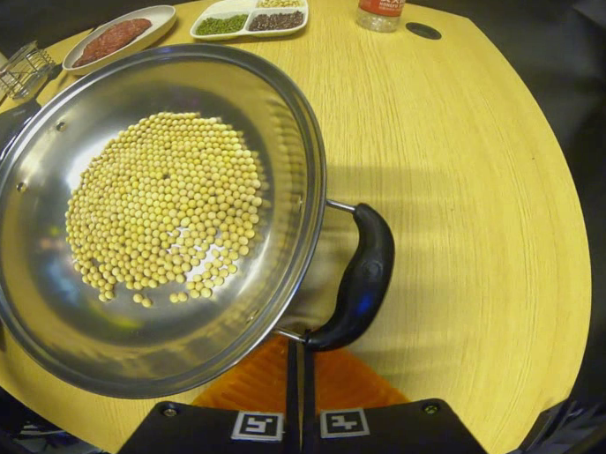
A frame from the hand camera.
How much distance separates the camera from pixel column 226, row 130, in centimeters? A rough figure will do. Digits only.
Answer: 20
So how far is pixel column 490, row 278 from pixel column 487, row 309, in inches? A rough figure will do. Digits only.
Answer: 1
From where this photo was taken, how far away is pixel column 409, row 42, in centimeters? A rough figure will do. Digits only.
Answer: 29
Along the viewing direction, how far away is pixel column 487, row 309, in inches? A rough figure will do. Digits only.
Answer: 7
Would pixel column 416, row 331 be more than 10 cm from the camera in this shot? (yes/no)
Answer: Yes.
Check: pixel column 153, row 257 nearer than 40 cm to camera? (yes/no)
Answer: Yes.
